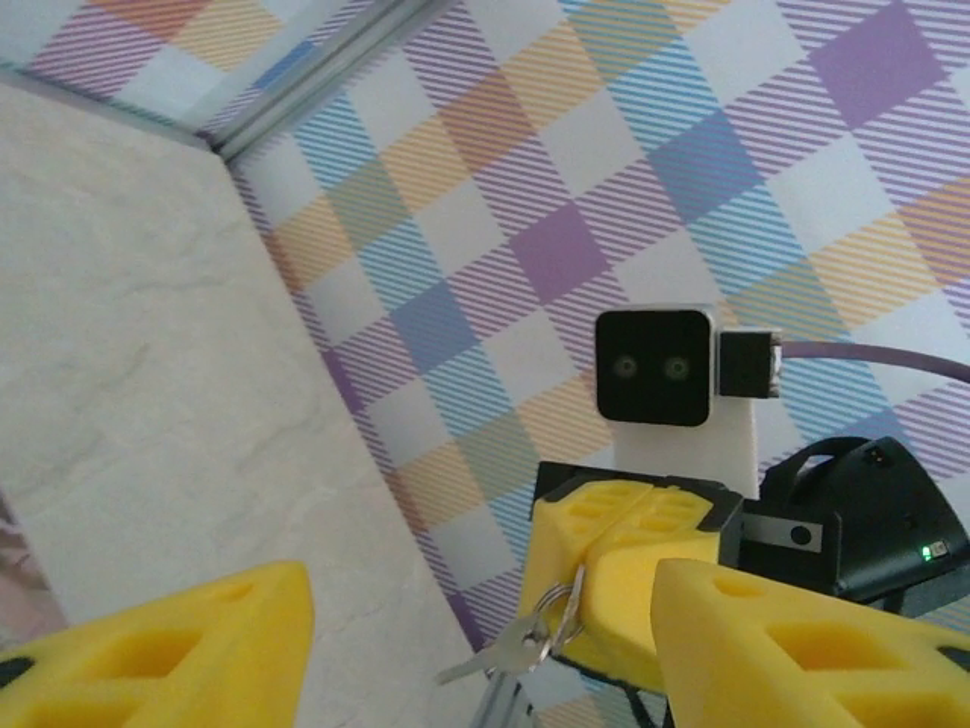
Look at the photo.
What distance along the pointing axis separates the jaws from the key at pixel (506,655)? 2.6cm
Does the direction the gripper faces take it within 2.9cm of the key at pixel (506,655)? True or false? False
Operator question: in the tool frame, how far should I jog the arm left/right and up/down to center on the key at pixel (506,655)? Right by 0.6cm; down by 4.8cm
